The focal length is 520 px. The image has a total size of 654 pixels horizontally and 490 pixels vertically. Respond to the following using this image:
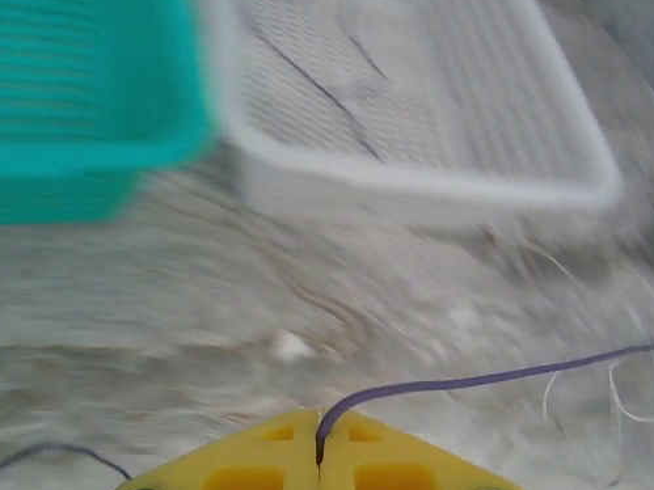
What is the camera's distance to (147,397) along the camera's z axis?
10.47 inches

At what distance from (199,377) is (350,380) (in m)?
0.091

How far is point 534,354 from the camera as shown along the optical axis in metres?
0.374

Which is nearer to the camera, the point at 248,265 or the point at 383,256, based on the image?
the point at 248,265

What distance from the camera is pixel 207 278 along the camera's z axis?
1.027ft

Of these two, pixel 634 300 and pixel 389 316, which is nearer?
pixel 389 316

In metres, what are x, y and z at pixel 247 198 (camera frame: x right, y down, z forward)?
(-0.053, -0.030, 0.336)

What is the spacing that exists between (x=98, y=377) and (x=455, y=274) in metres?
0.252

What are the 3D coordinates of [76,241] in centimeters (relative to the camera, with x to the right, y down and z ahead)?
(-14.6, -0.2, 29.5)

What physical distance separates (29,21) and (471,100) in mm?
358

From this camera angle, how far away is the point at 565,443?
345 mm

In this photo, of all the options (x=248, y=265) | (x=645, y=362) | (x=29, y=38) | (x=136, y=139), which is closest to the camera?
(x=136, y=139)

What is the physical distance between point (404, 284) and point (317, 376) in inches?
3.83

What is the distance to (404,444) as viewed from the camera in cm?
7.7

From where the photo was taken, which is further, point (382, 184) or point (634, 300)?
point (634, 300)

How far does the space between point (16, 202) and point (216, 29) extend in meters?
0.136

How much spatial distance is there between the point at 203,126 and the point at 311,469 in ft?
0.637

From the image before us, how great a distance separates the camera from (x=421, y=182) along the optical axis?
0.270 m

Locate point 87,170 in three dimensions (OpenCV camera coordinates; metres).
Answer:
(-0.098, -0.030, 0.207)

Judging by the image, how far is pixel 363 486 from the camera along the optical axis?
72 millimetres

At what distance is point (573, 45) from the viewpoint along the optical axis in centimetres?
65.2

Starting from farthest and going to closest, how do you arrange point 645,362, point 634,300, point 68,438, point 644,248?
point 644,248, point 634,300, point 645,362, point 68,438

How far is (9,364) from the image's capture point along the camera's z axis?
25.0 cm
